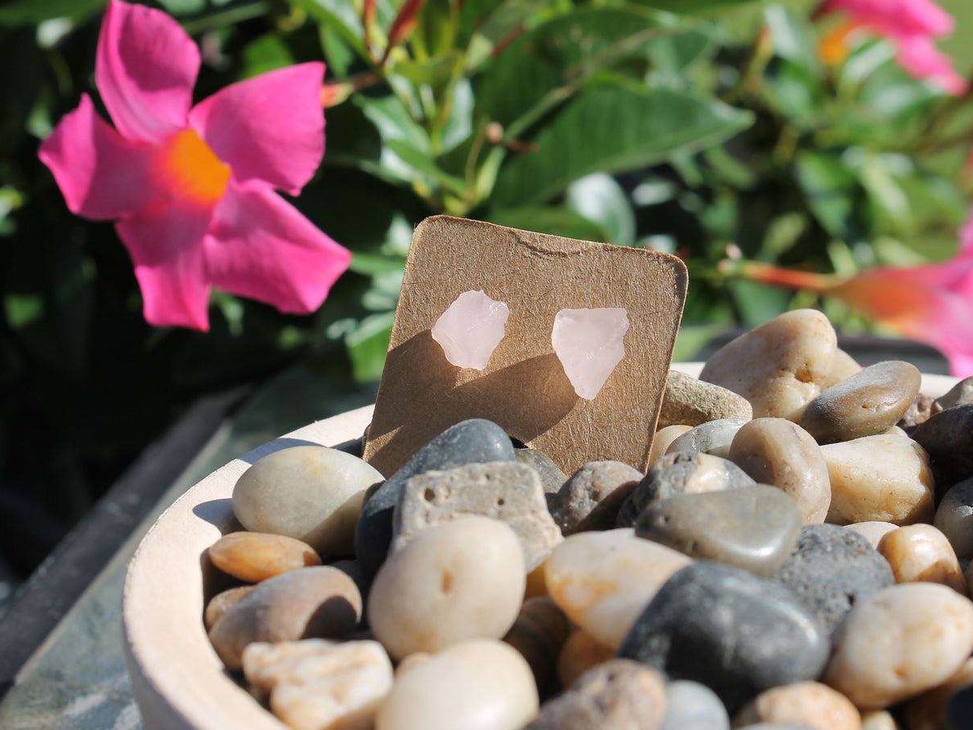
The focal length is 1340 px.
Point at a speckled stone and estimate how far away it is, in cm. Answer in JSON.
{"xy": [727, 633], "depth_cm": 16.1}
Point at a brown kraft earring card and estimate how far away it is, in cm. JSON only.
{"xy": [527, 344], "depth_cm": 22.5}
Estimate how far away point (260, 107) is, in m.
0.245
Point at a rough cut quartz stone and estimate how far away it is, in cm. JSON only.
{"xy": [589, 346], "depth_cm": 21.8}
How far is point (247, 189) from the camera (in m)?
0.252
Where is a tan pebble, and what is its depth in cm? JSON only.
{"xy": [449, 587], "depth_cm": 16.8}
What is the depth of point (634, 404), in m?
0.217
